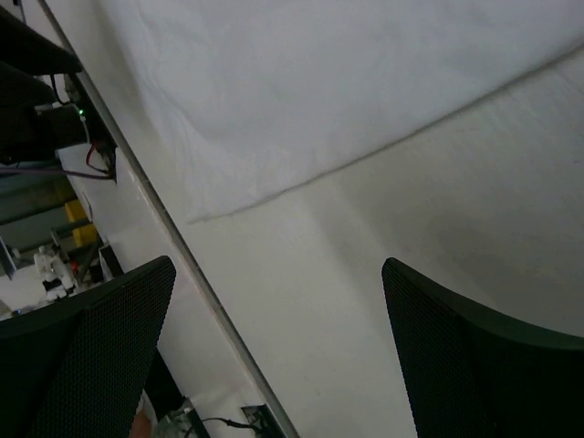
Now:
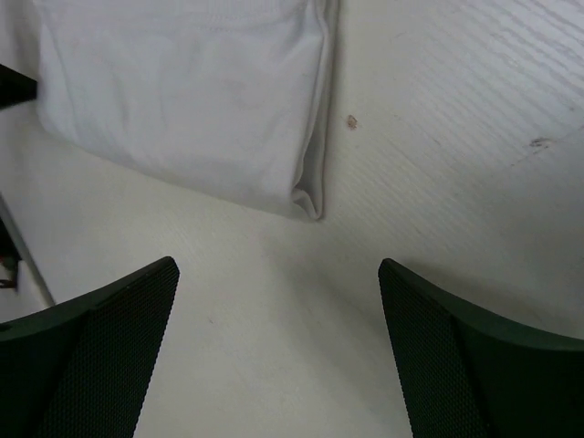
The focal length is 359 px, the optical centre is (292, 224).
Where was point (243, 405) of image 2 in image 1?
hidden
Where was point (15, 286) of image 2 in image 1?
[114, 177]
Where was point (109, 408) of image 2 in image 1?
on the gripper
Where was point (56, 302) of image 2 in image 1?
[160, 197]
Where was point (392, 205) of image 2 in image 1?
out of view
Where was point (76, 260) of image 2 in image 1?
[185, 152]
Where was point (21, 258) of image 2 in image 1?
[118, 147]
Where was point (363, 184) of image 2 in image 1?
out of view
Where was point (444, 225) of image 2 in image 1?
out of view
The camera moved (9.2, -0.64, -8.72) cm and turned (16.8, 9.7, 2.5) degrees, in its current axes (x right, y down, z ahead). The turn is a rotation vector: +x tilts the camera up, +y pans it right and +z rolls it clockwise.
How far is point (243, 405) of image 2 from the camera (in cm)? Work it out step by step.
Same point in image 1: hidden, so can't triangulate
Depth by eye ~ 26.3 cm
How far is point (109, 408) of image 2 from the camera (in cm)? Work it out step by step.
Same point in image 1: it moves with the camera, so can't triangulate
Depth by eye ~ 9.5 cm
